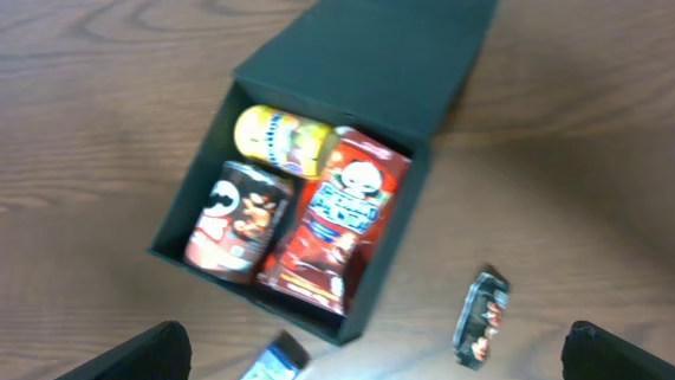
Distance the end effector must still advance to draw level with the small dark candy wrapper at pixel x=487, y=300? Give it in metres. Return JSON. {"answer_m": 0.204}
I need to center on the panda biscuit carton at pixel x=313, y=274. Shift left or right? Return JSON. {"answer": "left"}
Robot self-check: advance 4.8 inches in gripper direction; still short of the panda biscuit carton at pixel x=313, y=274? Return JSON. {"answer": true}
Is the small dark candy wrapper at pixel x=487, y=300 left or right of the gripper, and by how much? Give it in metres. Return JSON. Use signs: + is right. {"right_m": 0.098}
